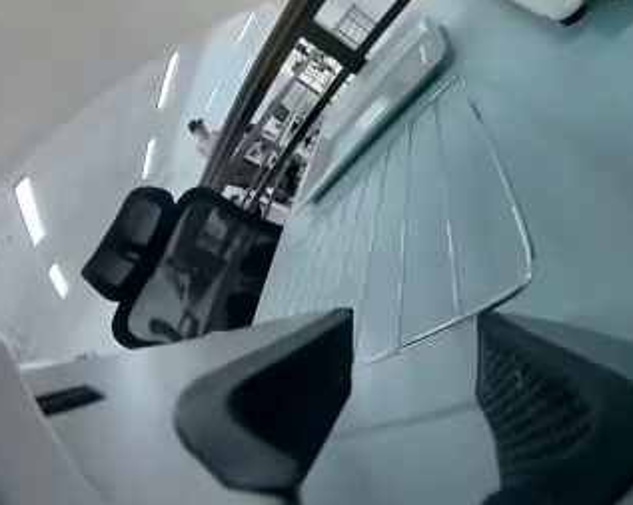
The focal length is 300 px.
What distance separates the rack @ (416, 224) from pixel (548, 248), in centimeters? Around 9.9 centimeters.
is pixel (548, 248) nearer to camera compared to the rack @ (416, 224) Yes.
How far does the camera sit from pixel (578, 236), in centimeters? Around 8.6 centimeters.
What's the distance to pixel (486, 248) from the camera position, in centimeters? Around 13.0 centimeters.
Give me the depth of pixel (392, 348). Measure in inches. Around 6.8 inches.
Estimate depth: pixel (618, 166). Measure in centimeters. Around 7.3 centimeters.
